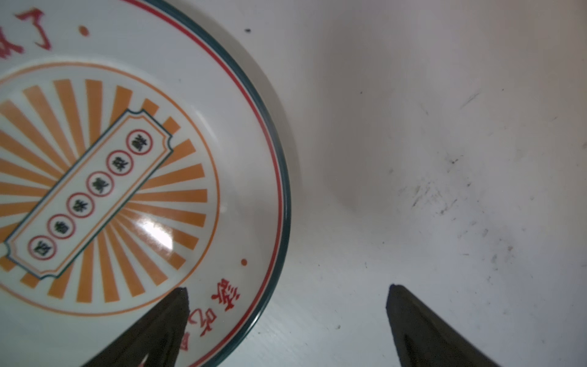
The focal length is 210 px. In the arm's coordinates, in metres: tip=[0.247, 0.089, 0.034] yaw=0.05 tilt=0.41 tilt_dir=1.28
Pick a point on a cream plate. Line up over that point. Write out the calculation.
Cream plate: at (145, 186)
Where the gripper would land: (281, 269)
Offset right in the picture ≈ -0.067 m
Offset up in the picture ≈ 0.048 m
Picture right, in the arm's axes = (cos(yaw), sin(yaw)) = (cos(0.05), sin(0.05)) = (0.999, 0.050)
Picture up, in the arm's axes = (-sin(yaw), cos(yaw)) = (-0.050, 0.999)
Move = offset right × picture right + offset up × picture up = -0.067 × (0.999, 0.050) + 0.048 × (-0.050, 0.999) = (-0.069, 0.045) m
Goal = tip + move = (0.247, 0.089) + (-0.069, 0.045) = (0.178, 0.134) m
Length of the move = √((-0.069)² + 0.045²) = 0.082 m
Already lined up (within 0.02 m)? 0.082 ≥ 0.02, so no
